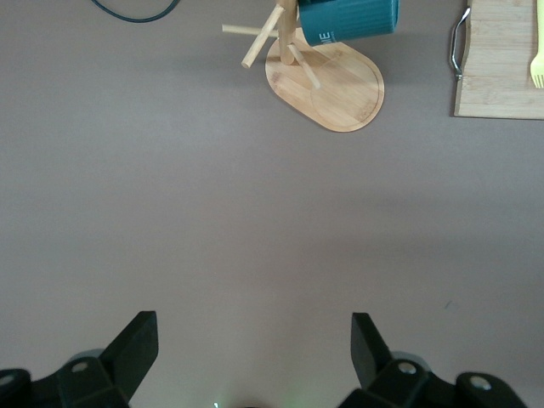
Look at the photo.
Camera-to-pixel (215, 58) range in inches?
I'd estimate 23.0 inches.
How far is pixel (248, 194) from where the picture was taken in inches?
About 24.4 inches.
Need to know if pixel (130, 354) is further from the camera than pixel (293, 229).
No
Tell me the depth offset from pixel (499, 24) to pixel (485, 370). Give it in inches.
I'd say 4.7 inches.
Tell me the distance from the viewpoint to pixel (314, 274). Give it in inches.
About 25.3 inches from the camera.
